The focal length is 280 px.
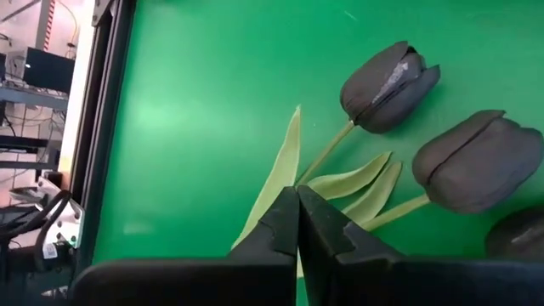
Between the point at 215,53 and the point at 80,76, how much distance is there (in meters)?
0.314

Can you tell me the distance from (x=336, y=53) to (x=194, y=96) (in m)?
0.149

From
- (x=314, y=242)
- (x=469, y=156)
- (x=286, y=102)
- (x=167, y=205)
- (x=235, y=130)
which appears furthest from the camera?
(x=167, y=205)

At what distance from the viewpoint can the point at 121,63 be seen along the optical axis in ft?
1.196

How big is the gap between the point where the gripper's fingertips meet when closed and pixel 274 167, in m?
0.092

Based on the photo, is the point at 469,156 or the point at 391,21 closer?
the point at 469,156

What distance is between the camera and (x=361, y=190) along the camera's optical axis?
15.9cm

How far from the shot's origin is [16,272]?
313 mm

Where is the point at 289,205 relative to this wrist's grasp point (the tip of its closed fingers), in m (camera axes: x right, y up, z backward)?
(-0.005, 0.002, 0.025)

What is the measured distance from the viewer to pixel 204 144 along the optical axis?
25.5cm

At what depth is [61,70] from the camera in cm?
180.0

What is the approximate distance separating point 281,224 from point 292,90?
142 mm

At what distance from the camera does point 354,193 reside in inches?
6.33

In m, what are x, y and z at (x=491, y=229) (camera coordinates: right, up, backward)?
(0.098, -0.035, -0.121)

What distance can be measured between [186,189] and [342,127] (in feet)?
0.545

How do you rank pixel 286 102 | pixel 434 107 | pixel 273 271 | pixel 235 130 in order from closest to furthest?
1. pixel 273 271
2. pixel 434 107
3. pixel 286 102
4. pixel 235 130

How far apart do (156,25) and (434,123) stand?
317mm

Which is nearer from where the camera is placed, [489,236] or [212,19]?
[489,236]

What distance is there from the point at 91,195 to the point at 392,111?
0.380 m

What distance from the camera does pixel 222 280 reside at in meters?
0.035

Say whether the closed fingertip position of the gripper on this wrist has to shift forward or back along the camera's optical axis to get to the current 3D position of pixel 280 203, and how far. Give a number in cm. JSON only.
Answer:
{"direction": "back", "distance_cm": 2.3}

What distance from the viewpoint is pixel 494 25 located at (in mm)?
129

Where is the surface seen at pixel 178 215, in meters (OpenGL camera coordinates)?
(-0.091, -0.064, -0.272)

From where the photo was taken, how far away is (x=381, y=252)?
0.057m

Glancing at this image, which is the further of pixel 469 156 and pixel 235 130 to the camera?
pixel 235 130

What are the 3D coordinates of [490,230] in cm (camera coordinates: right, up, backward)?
(9.8, -3.6, -12.2)

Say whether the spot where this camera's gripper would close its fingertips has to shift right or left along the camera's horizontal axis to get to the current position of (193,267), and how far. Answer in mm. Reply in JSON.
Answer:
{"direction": "left", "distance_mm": 20}
